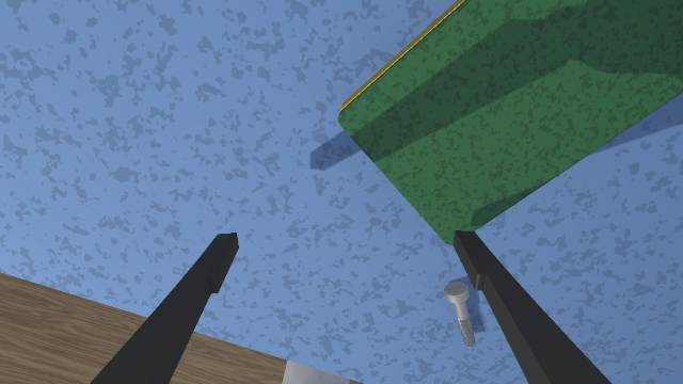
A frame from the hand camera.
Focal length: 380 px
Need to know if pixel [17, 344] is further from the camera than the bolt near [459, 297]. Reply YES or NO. YES.
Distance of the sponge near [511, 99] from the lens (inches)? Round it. The sponge near [511, 99] sits about 5 inches away.
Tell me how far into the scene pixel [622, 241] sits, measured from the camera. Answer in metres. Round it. The camera is 0.17 metres from pixel [622, 241].
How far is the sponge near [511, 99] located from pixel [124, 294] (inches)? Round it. My estimate is 8 inches.
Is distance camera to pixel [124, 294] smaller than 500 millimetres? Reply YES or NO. YES.
